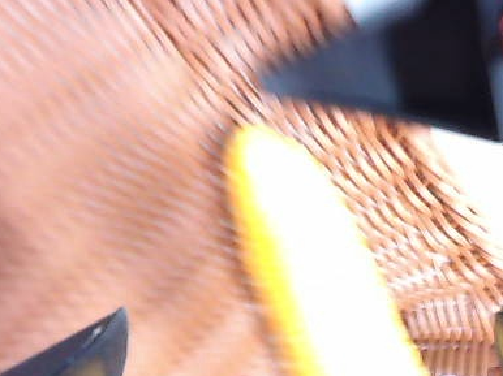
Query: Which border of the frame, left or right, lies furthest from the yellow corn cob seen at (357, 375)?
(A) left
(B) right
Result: A
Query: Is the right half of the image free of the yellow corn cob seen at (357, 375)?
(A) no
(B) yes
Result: A
